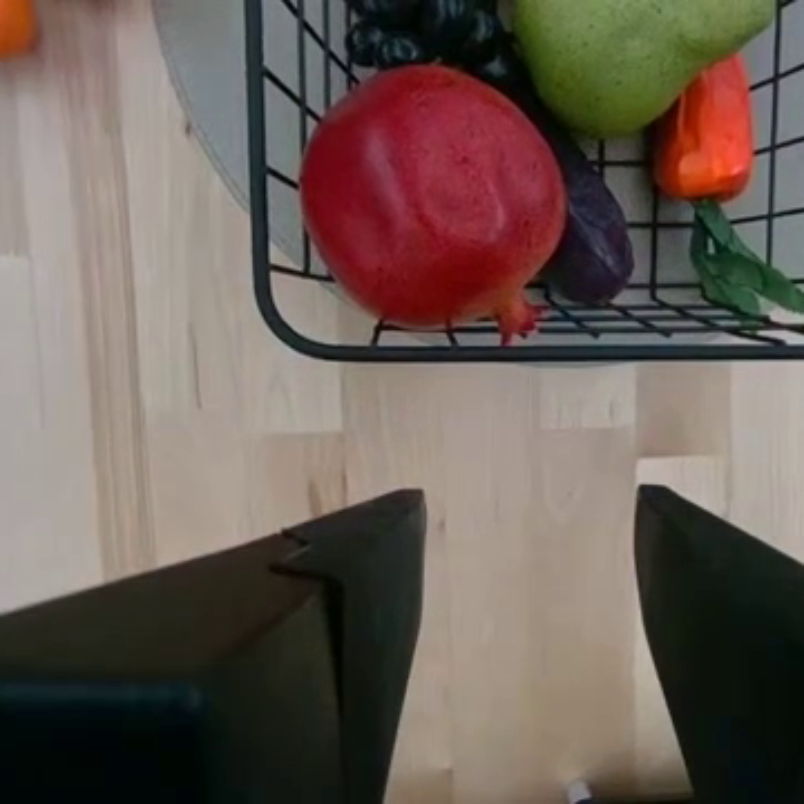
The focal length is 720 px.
Input: Should the end effector go left or right so it's aligned with the green pear at 615,52?
Options: right | left
Output: right
Input: In the image, to point at the green pear at 615,52, up or down for the end effector?
Options: up | down
Output: up
Input: Given the gripper's current pointing direction, how far ahead of the fingertips is the green pear at 615,52?
Options: 19.2 centimetres | 10.8 centimetres
Output: 19.2 centimetres
